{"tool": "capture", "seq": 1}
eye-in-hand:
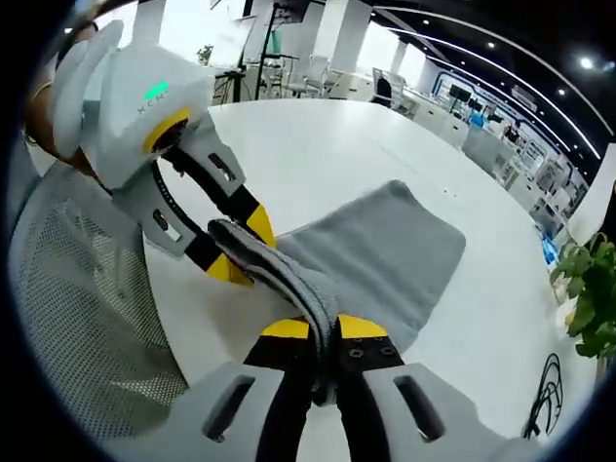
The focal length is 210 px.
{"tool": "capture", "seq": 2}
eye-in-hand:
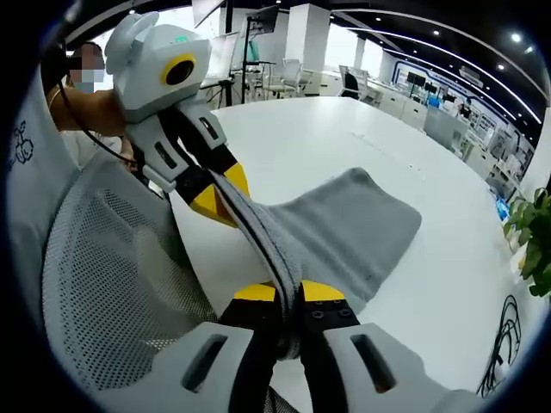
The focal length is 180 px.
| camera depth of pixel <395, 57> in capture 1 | 384.6 cm |
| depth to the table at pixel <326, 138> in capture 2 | 50.6 cm |
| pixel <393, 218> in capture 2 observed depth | 28.3 cm |
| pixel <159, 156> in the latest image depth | 11.2 cm |
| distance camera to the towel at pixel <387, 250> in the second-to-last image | 26.9 cm |
